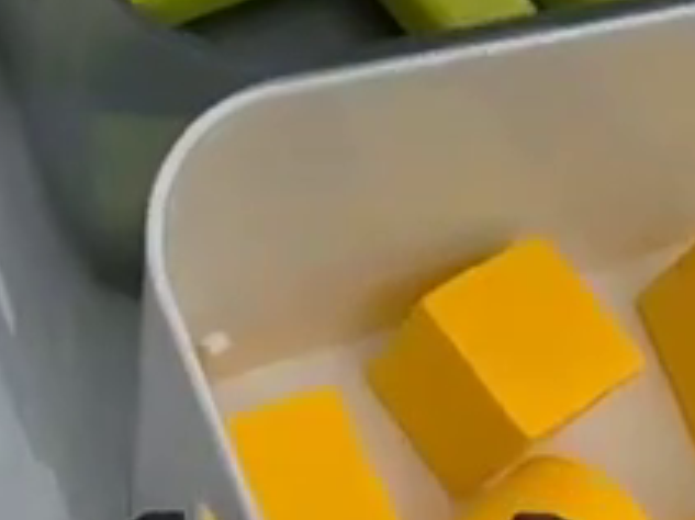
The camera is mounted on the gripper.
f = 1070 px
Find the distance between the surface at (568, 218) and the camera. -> About 21.0 cm from the camera.
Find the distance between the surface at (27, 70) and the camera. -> About 20.7 cm from the camera.
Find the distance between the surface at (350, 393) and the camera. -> About 20.7 cm from the camera.
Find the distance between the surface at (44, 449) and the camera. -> About 18.9 cm from the camera.
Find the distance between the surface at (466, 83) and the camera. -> About 16.1 cm from the camera.
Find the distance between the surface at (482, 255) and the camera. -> About 20.8 cm from the camera.
